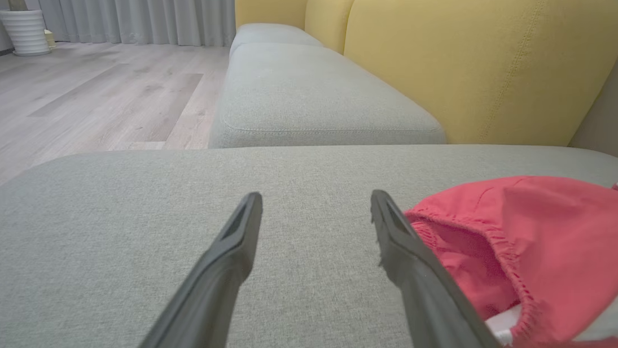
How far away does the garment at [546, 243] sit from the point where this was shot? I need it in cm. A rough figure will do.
19
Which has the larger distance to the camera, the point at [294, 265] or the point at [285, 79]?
point at [285, 79]
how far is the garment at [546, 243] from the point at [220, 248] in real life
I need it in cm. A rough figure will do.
23
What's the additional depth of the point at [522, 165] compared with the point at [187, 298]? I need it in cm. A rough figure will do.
35
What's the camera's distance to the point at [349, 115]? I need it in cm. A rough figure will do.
63
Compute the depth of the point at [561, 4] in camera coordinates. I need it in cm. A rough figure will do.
50
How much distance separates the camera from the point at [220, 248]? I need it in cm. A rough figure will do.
8
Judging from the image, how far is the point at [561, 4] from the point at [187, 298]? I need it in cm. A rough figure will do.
76
